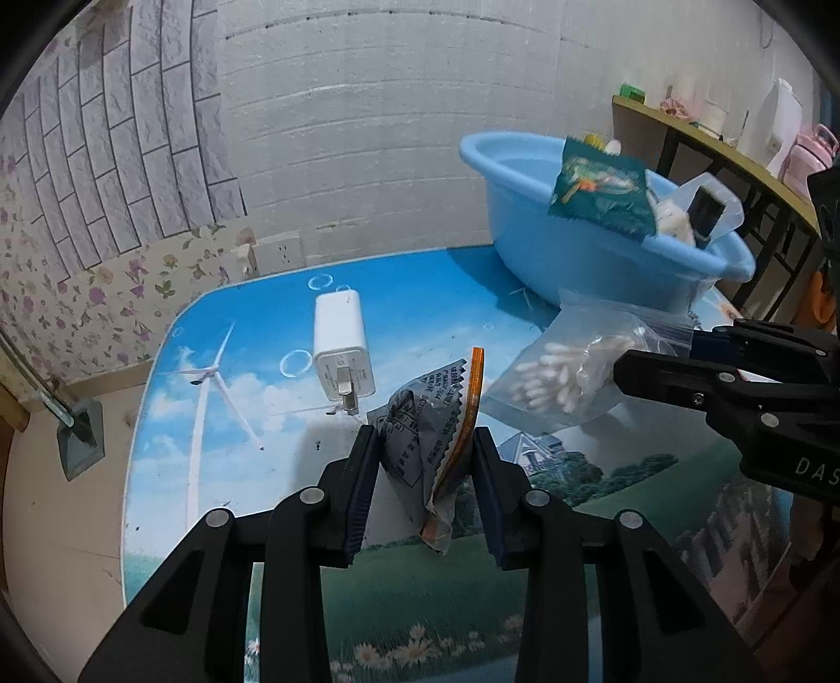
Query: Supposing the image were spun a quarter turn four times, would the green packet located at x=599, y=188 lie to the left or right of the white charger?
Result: right
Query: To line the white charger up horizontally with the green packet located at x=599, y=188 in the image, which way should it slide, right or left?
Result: right
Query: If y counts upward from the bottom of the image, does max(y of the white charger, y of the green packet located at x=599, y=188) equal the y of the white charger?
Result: no
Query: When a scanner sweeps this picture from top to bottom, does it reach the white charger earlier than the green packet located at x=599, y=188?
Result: no
